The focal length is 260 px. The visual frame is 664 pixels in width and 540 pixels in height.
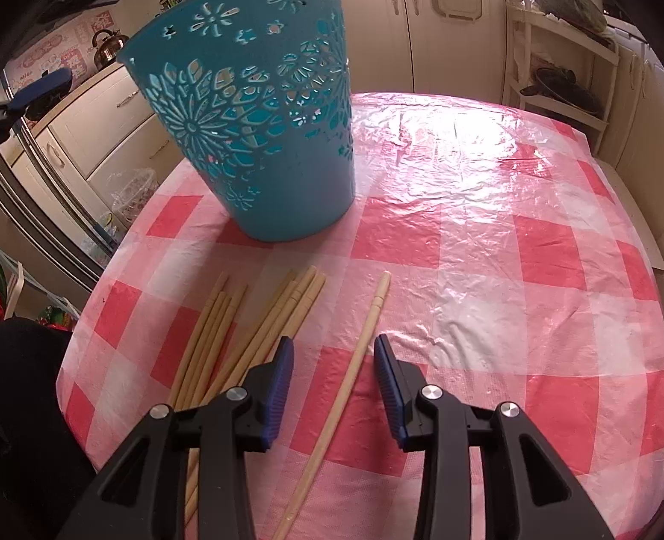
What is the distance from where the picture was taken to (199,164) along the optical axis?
12.6cm

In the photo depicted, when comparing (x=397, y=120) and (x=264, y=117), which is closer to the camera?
(x=264, y=117)

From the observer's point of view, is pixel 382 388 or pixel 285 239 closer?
pixel 382 388

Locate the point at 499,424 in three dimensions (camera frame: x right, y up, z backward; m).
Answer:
(0.052, -0.047, -0.058)

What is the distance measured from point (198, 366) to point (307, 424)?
0.247 ft

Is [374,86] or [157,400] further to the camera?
[374,86]

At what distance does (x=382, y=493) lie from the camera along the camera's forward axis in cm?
8.5

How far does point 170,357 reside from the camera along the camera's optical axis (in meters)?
0.144

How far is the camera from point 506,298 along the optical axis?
125mm

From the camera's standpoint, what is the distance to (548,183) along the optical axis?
6.44 inches

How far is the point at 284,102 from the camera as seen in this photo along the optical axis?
0.322 feet

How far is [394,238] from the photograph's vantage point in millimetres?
164

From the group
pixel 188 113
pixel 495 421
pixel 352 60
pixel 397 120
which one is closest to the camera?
pixel 495 421

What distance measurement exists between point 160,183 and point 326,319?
132.7 cm

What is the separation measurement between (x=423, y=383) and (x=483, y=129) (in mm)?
268

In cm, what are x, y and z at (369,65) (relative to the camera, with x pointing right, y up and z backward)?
(14.6, 82.8, -82.0)

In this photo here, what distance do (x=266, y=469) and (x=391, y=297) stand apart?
0.114 meters

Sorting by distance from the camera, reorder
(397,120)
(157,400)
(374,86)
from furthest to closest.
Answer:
1. (374,86)
2. (397,120)
3. (157,400)

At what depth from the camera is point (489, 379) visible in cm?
10.4

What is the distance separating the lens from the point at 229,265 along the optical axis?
0.179 m

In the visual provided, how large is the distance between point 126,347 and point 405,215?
9.21 inches

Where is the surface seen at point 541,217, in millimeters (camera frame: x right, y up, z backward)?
(156, 41, -148)

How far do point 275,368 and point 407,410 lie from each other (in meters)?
0.052
